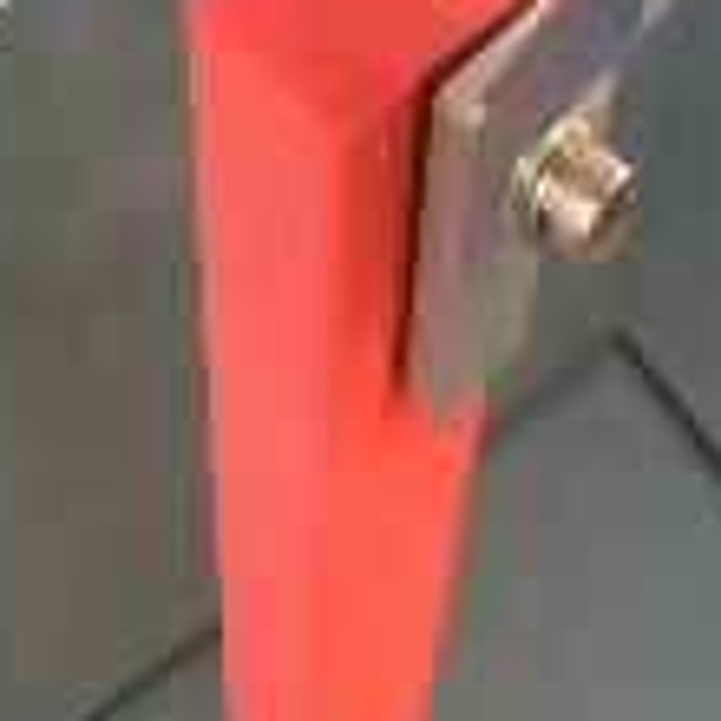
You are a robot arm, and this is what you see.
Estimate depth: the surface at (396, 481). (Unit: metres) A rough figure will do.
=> 0.17
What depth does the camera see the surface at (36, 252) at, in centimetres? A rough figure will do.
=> 39
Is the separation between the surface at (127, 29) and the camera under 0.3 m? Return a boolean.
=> false
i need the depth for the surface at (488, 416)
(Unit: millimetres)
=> 508
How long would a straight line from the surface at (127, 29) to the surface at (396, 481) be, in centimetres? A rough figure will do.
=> 28
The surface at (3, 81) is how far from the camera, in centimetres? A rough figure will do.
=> 39
